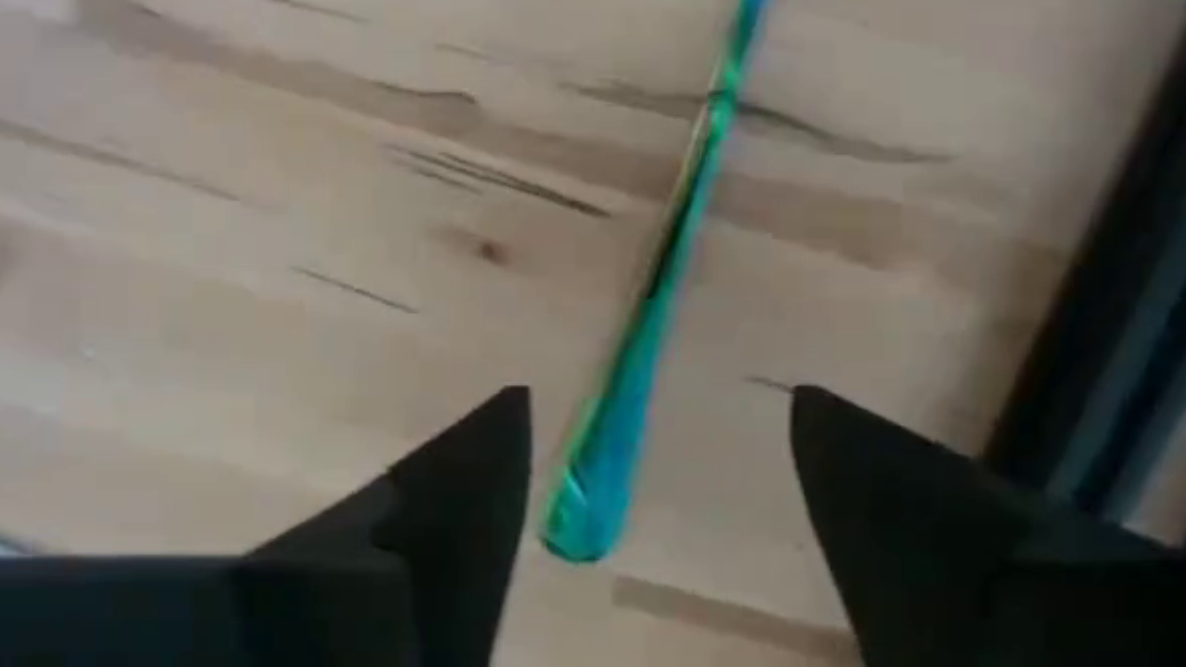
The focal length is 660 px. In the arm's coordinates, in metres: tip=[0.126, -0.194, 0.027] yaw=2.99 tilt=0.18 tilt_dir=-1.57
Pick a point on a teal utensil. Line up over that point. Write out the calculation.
Teal utensil: at (662, 286)
Where the gripper would land: (657, 362)
Gap right in the picture ~ 0.000 m
Gap up in the picture ~ 0.017 m
Picture right, in the arm's axes = (cos(yaw), sin(yaw)) = (cos(2.99), sin(2.99)) = (-0.989, 0.151)
Picture up, in the arm's axes = (-sin(yaw), cos(yaw)) = (-0.151, -0.989)
Move = gap right * picture right + gap up * picture up = 0.000 * (-0.989, 0.151) + 0.017 * (-0.151, -0.989) = (-0.003, -0.017) m
New position = tip + move = (0.126, -0.194) + (-0.003, -0.017) = (0.123, -0.211) m
Distance to move = sqrt((-0.003)**2 + (-0.017)**2) = 0.017 m
Lined up before the move (within 0.02 m)? 0.017 < 0.02, so yes
